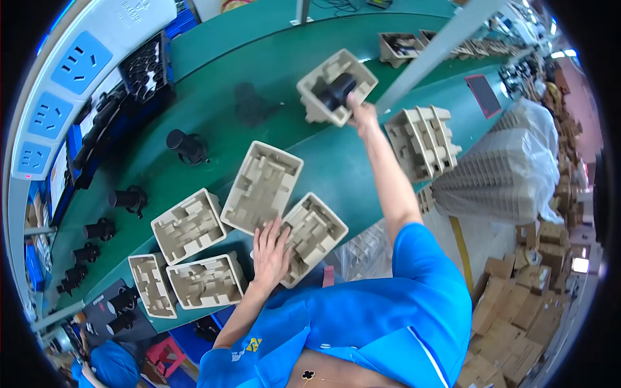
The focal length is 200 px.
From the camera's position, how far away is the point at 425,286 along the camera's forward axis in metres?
0.18

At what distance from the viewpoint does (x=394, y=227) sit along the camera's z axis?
1.140 ft

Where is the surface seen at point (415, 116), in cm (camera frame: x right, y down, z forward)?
(33.0, -24.5, 50.1)

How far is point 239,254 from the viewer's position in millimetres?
581

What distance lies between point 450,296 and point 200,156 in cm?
65.4

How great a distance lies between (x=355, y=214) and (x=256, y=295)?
39.6cm

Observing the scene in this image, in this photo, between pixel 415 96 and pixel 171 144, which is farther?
pixel 415 96

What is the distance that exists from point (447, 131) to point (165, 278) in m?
1.06

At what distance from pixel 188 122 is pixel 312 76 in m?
0.47

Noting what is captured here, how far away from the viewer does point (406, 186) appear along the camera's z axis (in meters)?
0.36

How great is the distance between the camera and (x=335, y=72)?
454 millimetres

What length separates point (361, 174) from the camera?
24.27 inches

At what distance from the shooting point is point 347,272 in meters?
1.00

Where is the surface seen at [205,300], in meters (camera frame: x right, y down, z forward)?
(-0.286, 0.292, 0.452)

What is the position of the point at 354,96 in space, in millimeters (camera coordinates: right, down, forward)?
(121, -252, 442)

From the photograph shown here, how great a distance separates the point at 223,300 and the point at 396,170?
53.9cm

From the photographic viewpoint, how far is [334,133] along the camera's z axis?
2.014 ft

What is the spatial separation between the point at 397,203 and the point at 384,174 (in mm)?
66

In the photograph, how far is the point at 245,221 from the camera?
53.9cm
